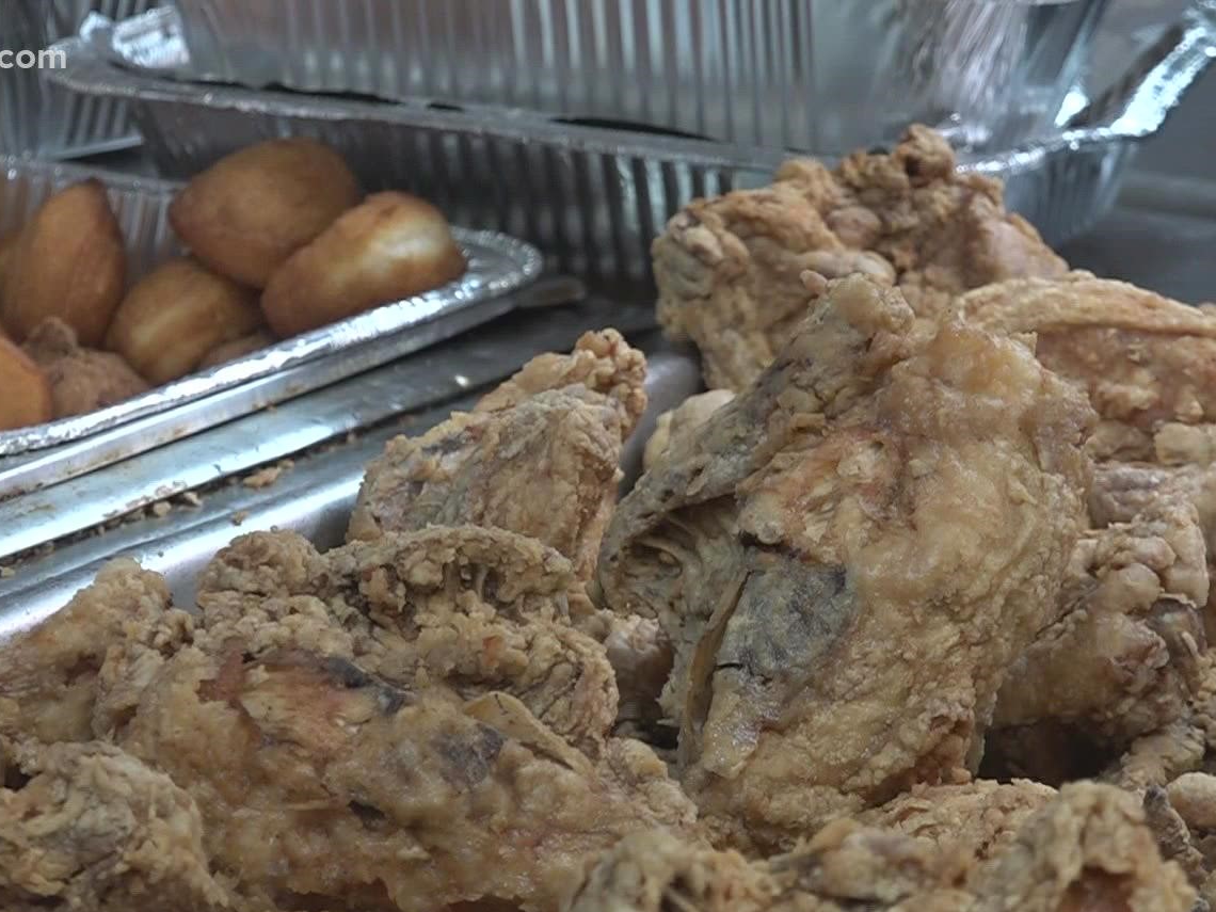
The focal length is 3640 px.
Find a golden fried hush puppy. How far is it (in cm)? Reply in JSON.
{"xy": [363, 262], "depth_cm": 102.5}
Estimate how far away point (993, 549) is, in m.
0.749
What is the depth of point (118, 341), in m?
1.035
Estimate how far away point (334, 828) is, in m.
0.721
